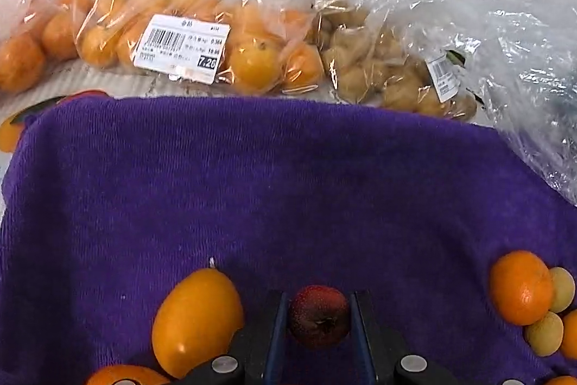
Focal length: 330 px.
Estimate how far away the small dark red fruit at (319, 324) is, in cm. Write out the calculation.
Actual size ≈ 2.2 cm
Edge pixels: (319, 285), (319, 347)
Size in pixels = 347 − 285 = 62 px
Depth = focal length × actual size ÷ size in pixels = 330 × 2.2 ÷ 62 = 11.7 cm
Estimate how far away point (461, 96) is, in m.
0.200
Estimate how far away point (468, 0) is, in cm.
17.9
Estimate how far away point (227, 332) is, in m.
0.103
